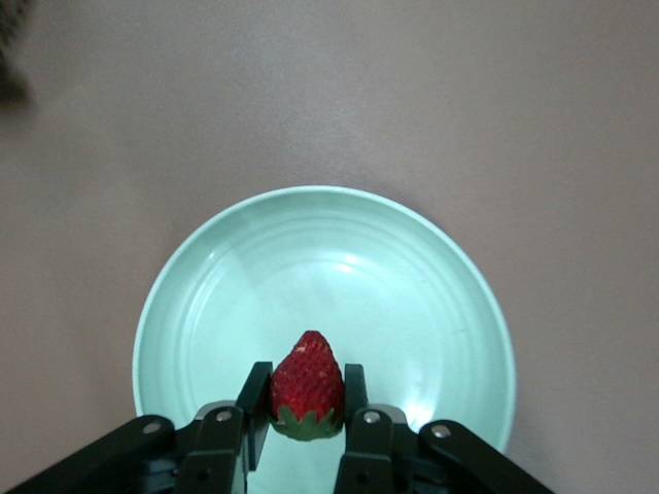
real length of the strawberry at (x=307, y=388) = 39 mm
